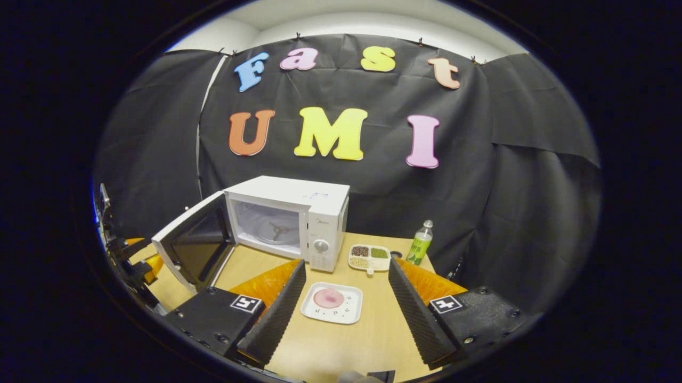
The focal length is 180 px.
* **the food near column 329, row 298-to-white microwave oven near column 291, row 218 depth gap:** 12.8 inches
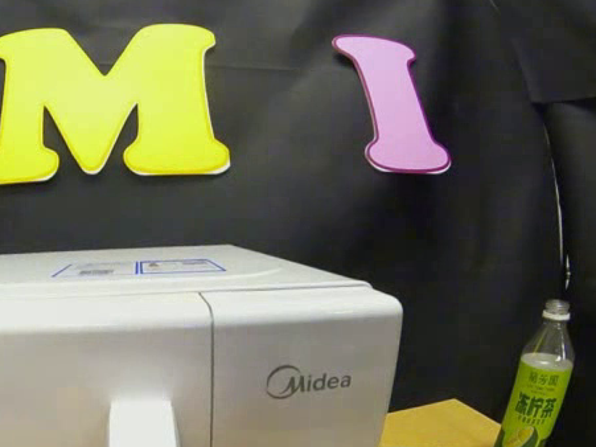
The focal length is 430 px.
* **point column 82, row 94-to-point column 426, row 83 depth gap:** 8.3 inches
